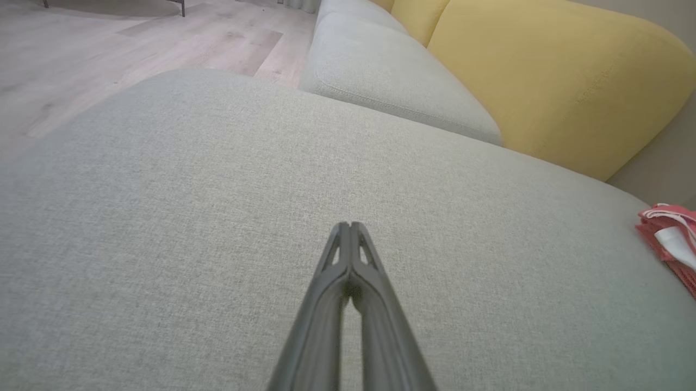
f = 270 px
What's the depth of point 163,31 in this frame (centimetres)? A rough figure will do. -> I'd estimate 143 cm.
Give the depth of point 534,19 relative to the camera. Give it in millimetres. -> Roughly 759 mm from the viewpoint.
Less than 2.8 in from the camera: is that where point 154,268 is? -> No.
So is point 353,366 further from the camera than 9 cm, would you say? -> Yes.
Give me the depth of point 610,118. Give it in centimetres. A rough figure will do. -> Somewhere near 60 cm.
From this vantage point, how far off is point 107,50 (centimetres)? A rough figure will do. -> Looks like 111 cm.
